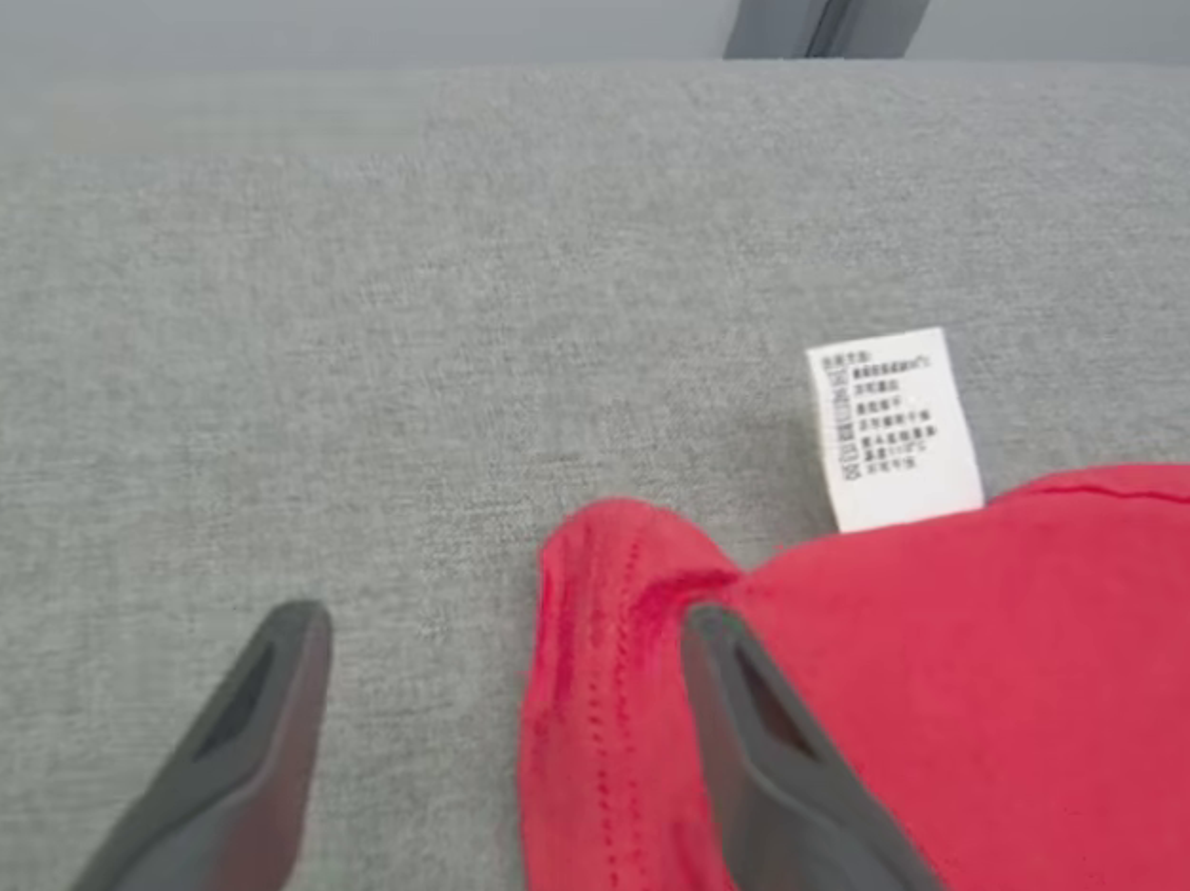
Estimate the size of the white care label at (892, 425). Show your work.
Real size ≈ 3.1 cm
Opposite edges: (875, 339), (911, 520)
Apparent size = √((911 - 875)² + (520 - 339)²) = 185 px
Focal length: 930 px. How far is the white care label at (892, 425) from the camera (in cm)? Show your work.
Depth = focal length · real size / apparent size = 930 · 3.1 / 185 = 15.6 cm
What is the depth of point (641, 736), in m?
0.144
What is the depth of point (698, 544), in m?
0.160
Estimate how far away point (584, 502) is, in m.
0.167
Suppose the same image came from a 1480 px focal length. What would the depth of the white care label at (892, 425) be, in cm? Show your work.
Depth = focal length · real size / apparent size = 1480 · 3.1 / 185 = 24.8 cm
